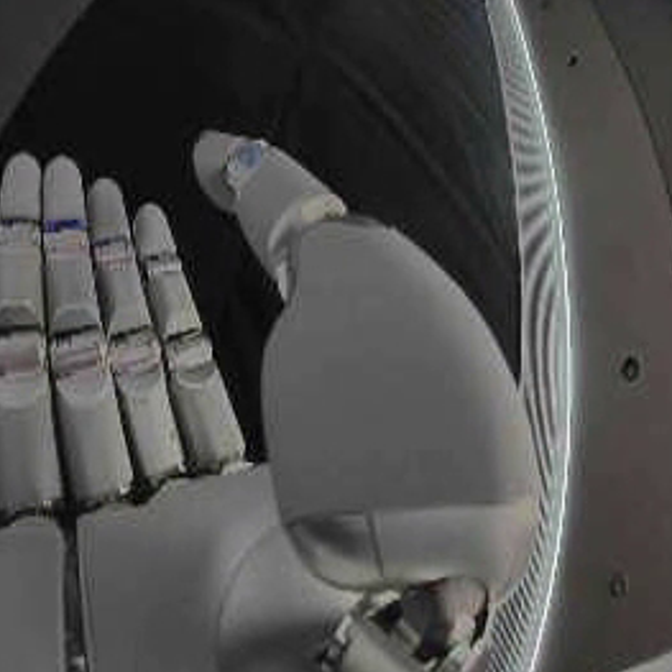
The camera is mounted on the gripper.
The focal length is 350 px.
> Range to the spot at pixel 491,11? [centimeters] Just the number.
238.8
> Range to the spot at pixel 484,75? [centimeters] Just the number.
188.4
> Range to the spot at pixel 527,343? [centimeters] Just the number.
158.1
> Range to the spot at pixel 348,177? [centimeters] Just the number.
91.5
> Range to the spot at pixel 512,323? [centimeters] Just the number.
156.7
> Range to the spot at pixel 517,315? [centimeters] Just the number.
162.4
